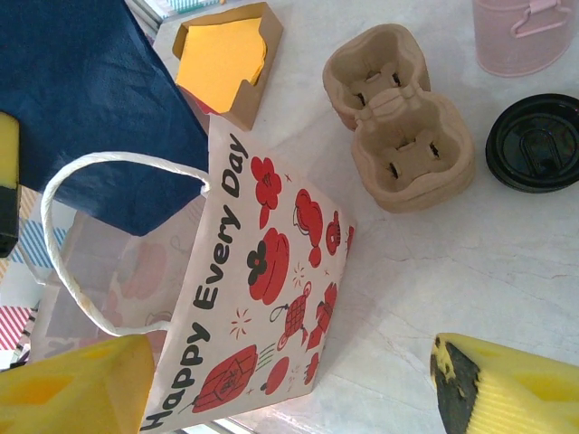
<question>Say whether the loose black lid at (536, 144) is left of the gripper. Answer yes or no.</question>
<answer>no</answer>
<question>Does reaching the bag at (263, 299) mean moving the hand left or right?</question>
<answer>left</answer>
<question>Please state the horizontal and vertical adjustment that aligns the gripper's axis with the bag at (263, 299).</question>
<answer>left 18 mm / down 97 mm</answer>
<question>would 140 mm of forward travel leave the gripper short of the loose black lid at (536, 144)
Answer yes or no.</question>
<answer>yes</answer>
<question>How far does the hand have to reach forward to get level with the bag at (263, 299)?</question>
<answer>141 mm</answer>
